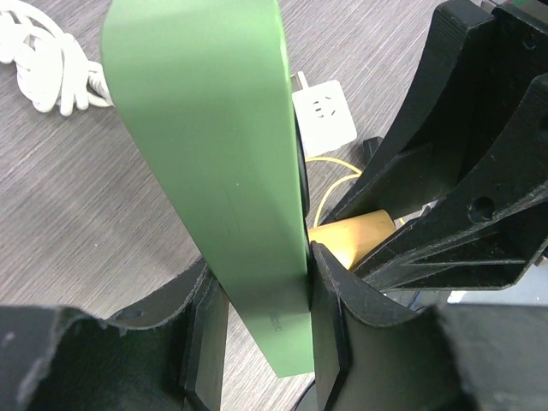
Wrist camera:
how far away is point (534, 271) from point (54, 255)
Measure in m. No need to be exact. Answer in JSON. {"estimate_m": 0.62}
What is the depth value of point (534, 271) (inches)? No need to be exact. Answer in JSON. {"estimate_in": 20}
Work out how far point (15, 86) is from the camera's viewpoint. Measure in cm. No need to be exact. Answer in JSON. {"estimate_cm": 25}
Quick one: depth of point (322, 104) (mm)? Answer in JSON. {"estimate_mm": 293}
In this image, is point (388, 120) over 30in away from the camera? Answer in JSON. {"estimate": false}
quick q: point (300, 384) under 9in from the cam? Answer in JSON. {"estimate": false}
